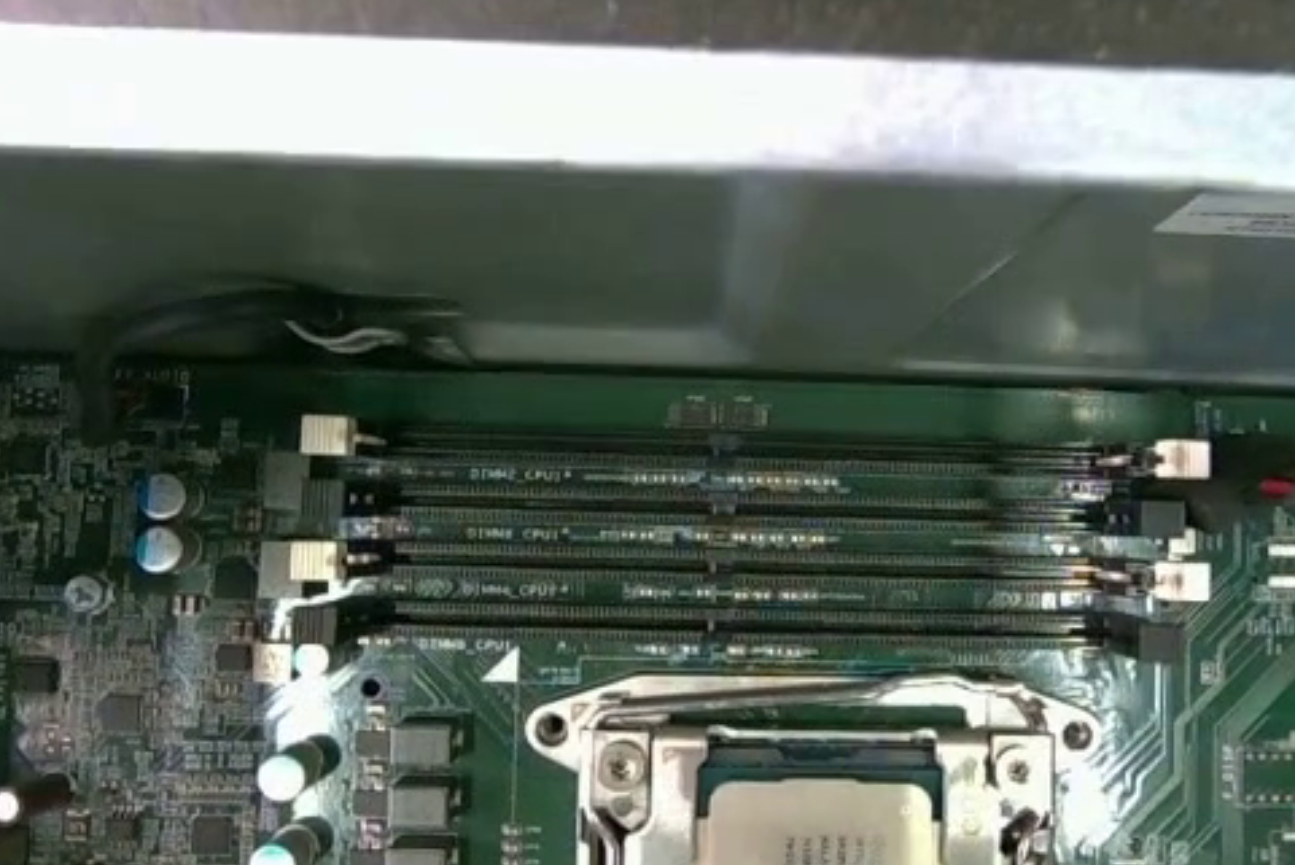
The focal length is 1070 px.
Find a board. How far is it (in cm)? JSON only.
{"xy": [1293, 804], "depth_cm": 19.4}
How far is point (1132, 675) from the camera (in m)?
0.19
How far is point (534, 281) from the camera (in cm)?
14.1
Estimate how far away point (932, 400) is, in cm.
19.4
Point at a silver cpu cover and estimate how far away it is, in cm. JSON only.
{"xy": [701, 807], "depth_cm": 18.2}
